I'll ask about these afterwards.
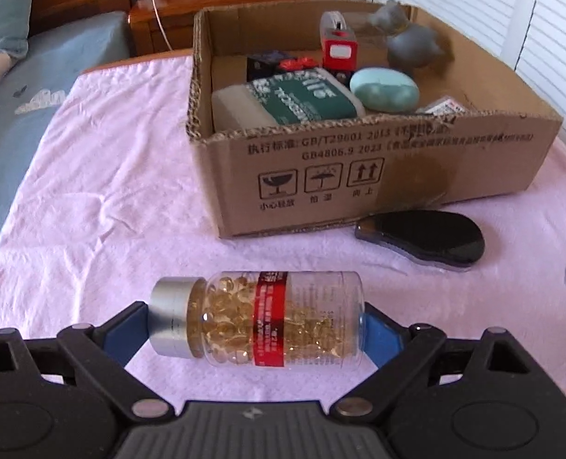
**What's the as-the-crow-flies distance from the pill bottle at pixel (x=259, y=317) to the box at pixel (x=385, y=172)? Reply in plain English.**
The 3D distance between the pill bottle at pixel (x=259, y=317) and the box at pixel (x=385, y=172) comes to 10.7 cm.

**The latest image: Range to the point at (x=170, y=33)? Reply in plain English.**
The point at (x=170, y=33) sits 73.4 cm from the camera.

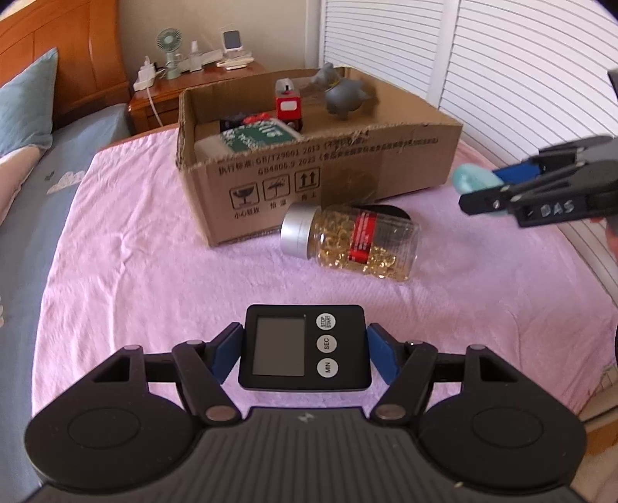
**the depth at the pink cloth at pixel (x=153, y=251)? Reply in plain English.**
In camera coordinates, the pink cloth at pixel (x=153, y=251) has a depth of 21.9 cm.

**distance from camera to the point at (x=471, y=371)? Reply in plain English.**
The point at (x=471, y=371) sits 7.5 cm from the camera.

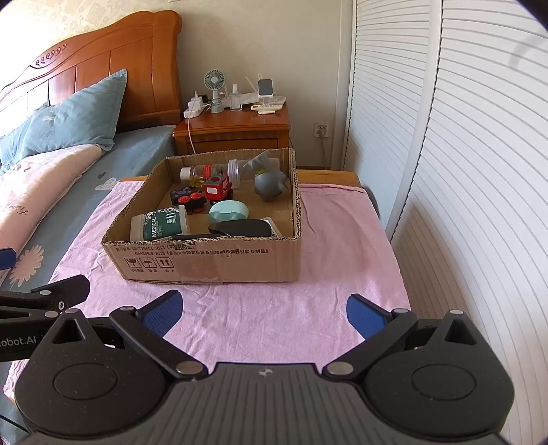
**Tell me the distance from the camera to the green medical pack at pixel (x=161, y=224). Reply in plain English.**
The range from the camera to the green medical pack at pixel (x=161, y=224) is 32.2 cm.

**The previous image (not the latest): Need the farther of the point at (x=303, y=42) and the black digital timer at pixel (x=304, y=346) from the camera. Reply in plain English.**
Of the point at (x=303, y=42) and the black digital timer at pixel (x=304, y=346), the one with the larger depth is the point at (x=303, y=42).

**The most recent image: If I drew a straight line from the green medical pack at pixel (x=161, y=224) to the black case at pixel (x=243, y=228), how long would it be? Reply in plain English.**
The green medical pack at pixel (x=161, y=224) and the black case at pixel (x=243, y=228) sit about 11.2 cm from each other.

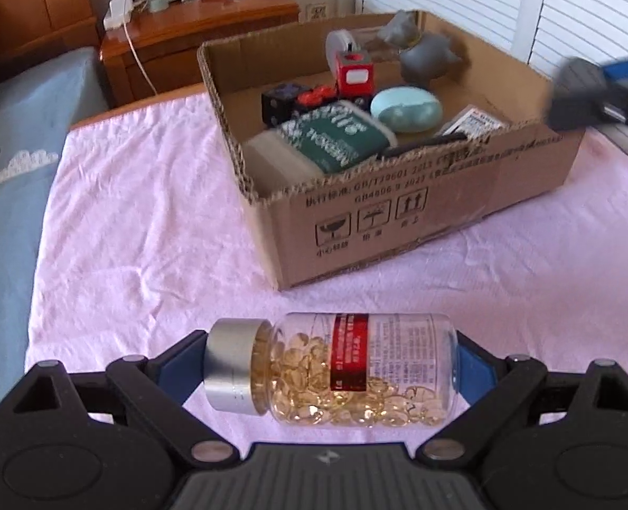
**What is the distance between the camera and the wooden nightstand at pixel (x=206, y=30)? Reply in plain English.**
From the viewpoint of this photo, the wooden nightstand at pixel (x=206, y=30) is 74.4 cm away.

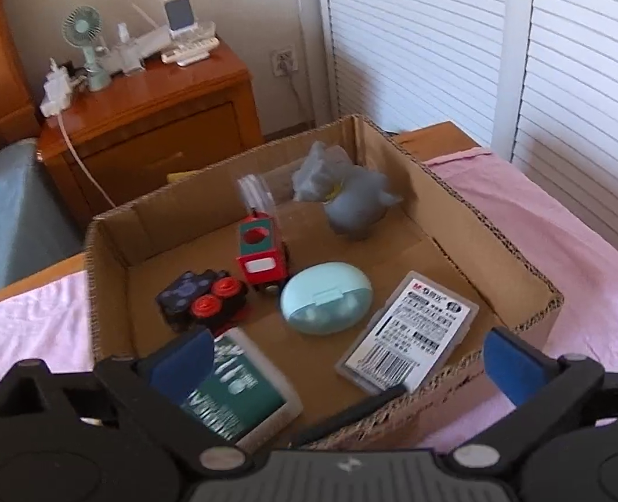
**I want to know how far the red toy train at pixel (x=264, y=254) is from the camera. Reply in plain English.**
From the viewpoint of this photo, the red toy train at pixel (x=264, y=254) is 27.9 cm away.

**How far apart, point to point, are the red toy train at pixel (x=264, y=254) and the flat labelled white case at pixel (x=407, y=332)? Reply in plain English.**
The estimated distance from the flat labelled white case at pixel (x=407, y=332) to the red toy train at pixel (x=264, y=254) is 10.3 cm.

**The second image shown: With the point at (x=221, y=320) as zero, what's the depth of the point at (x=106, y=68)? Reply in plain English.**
With the point at (x=221, y=320) set to zero depth, the point at (x=106, y=68) sits at 46.0 cm.

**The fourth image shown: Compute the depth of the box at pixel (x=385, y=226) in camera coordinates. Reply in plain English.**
Along the camera's viewing axis, the box at pixel (x=385, y=226) is 21.8 cm out.

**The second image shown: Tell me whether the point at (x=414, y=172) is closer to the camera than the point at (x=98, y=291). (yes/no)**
No

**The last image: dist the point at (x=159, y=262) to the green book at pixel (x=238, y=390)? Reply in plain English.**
The real-world distance between the point at (x=159, y=262) and the green book at pixel (x=238, y=390) is approximately 17.9 cm.

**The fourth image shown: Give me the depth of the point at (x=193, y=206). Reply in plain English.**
In camera coordinates, the point at (x=193, y=206) has a depth of 28.2 cm.

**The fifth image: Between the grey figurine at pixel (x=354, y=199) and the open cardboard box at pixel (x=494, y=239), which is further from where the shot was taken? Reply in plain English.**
Between the open cardboard box at pixel (x=494, y=239) and the grey figurine at pixel (x=354, y=199), the greater distance from the camera belongs to the grey figurine.

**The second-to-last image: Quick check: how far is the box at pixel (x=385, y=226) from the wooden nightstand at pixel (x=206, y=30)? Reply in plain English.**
The segment joining the box at pixel (x=385, y=226) and the wooden nightstand at pixel (x=206, y=30) has a length of 76.4 cm.

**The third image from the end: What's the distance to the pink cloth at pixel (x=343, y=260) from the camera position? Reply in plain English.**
The pink cloth at pixel (x=343, y=260) lies at roughly 33.6 cm from the camera.

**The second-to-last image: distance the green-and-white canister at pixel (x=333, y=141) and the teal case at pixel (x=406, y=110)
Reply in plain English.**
The green-and-white canister at pixel (x=333, y=141) and the teal case at pixel (x=406, y=110) sit about 9.2 cm from each other.

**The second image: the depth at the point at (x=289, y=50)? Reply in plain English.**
The point at (x=289, y=50) has a depth from the camera of 104.5 cm.

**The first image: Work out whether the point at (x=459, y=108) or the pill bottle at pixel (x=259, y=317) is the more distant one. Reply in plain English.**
Ranking the point at (x=459, y=108) and the pill bottle at pixel (x=259, y=317) by depth, the farther comes out as the point at (x=459, y=108).

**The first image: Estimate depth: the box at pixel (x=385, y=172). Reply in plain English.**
The depth of the box at pixel (x=385, y=172) is 18.2 cm.

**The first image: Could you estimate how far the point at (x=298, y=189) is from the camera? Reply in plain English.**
The distance between the lens and the point at (x=298, y=189) is 17.9 cm.

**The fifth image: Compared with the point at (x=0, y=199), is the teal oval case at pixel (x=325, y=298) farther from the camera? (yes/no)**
No

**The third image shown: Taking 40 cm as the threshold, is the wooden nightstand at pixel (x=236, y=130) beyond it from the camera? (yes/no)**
Yes

